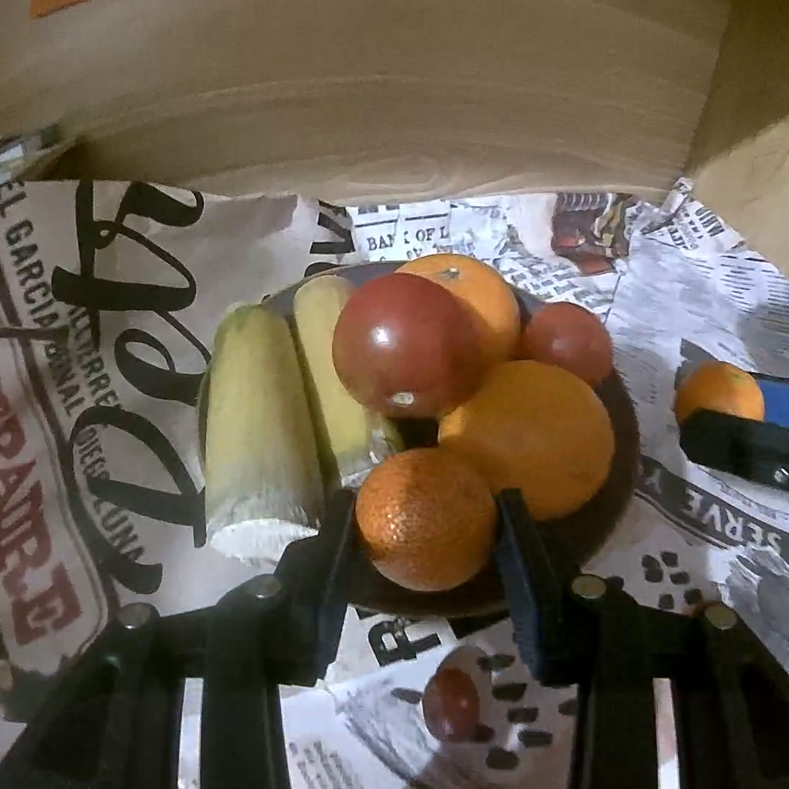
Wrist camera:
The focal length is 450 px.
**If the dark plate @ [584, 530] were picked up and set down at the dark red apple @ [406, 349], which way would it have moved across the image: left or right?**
Left

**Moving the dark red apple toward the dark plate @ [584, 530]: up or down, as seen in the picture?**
Down

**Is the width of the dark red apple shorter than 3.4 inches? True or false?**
True

